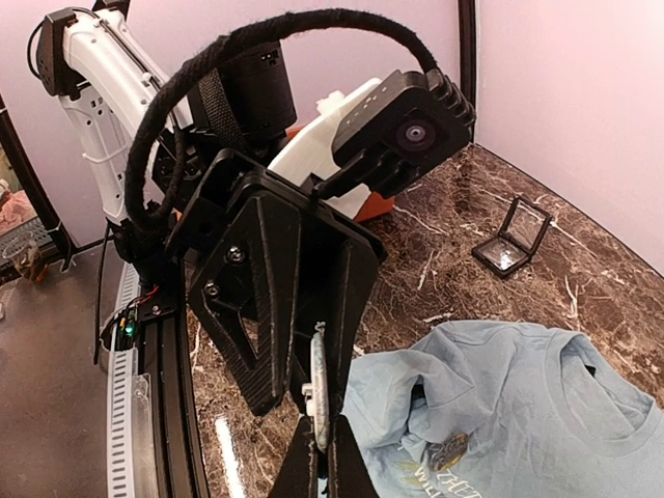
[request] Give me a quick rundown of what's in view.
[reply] A black and white robot arm with a camera and a black gripper fills the left and middle of the view. On a brown marble-patterned surface there's a light blue T-shirt at the lower right and a small open black-framed case behind it. Pale pinkish walls enclose the back, and an orange item is partly hidden behind the arm.
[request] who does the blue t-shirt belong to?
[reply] Can't tell from the photo who owns the shirt.
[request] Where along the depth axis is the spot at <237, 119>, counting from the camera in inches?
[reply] 7.7
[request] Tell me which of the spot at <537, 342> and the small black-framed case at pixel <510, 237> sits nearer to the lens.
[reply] spot at <537, 342>
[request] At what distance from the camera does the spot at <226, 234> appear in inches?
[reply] 5.7
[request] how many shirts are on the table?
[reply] Just one.
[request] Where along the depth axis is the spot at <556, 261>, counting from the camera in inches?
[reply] 18.2
